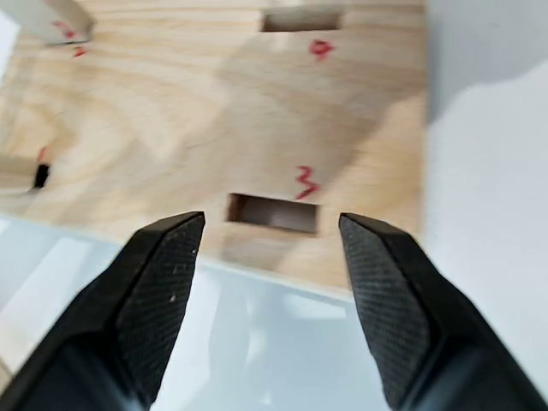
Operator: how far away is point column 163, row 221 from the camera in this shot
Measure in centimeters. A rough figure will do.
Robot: approximately 8 centimeters
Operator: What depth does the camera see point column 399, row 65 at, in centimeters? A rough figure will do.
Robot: approximately 11 centimeters
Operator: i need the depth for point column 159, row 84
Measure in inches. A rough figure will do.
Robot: approximately 6 inches
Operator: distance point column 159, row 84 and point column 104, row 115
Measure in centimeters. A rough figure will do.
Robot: approximately 4 centimeters
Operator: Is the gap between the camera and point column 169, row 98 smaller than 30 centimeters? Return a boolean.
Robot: true
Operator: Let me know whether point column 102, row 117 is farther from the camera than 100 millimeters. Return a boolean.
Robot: true
